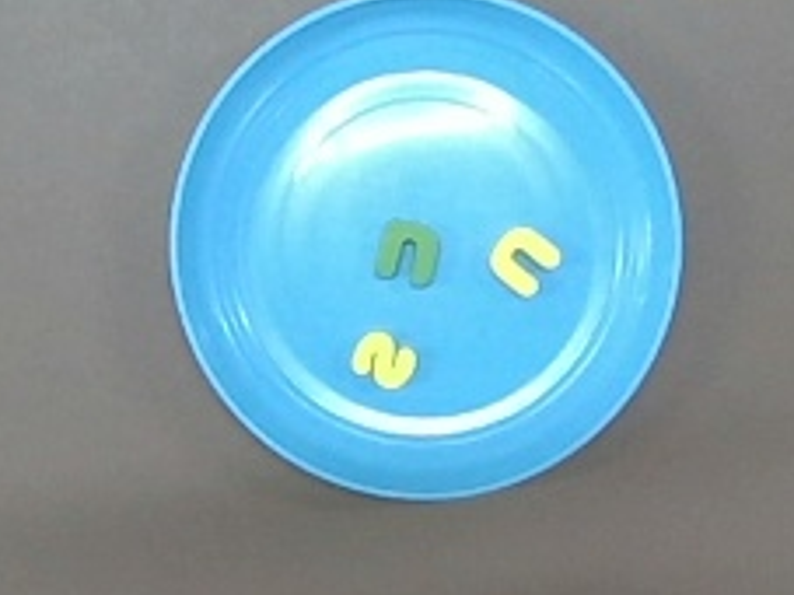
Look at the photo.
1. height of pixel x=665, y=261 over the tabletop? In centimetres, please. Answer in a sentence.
It's 2.3 centimeters up.
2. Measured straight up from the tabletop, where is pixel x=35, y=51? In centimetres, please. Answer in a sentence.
Its height is 0.0 centimeters.
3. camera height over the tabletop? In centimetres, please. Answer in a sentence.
The camera is at 55.1 centimeters.
